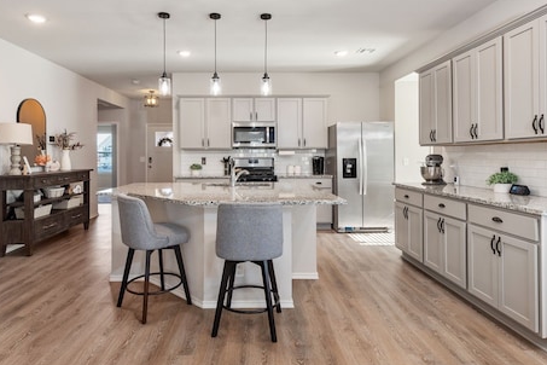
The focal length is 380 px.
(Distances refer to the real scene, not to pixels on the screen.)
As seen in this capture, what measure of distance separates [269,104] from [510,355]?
15.2 feet

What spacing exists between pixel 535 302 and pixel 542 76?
4.86 feet

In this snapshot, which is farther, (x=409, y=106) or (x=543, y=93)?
(x=409, y=106)

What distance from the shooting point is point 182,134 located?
6.13 m

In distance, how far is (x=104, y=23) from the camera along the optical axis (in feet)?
12.4

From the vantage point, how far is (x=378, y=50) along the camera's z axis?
508 centimetres

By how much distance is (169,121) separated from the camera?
359 inches

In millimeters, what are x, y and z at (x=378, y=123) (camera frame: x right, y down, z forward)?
(1610, -920, 5896)

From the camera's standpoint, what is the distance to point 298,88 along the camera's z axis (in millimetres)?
6431

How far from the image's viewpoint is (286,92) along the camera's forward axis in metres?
6.41

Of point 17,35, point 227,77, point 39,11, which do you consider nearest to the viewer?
point 39,11

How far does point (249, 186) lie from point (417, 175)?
3.34 metres

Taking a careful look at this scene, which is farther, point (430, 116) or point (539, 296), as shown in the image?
point (430, 116)

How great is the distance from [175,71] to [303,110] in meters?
2.23

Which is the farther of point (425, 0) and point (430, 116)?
point (430, 116)

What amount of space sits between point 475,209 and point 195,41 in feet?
11.4

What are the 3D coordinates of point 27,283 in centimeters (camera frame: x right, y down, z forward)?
(-234, 95, 356)

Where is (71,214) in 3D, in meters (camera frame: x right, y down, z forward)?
(-2.92, 0.45, 5.38)

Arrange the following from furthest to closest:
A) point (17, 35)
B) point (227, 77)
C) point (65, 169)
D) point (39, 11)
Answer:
point (227, 77) > point (65, 169) > point (17, 35) > point (39, 11)

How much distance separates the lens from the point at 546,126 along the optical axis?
105 inches

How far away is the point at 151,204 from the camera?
3.62 m

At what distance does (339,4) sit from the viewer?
11.3 feet

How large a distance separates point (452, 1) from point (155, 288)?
149 inches
